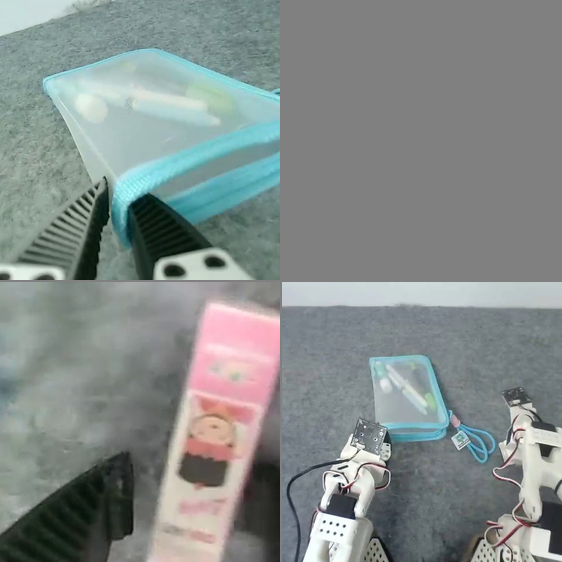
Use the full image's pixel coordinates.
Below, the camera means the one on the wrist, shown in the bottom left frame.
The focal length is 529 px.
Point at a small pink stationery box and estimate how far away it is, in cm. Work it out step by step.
Pixel: (221, 401)
Edges: (175, 430), (254, 451)
Size in pixels = sqrt((254 - 175)^2 + (451 - 430)^2) = 82 px
True size ≈ 1.7 cm
Depth = focal length * true size / size in pixels = 529 * 1.7 / 82 = 11.0 cm
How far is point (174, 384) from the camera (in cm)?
12.0
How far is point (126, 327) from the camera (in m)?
0.12
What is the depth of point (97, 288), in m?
0.11
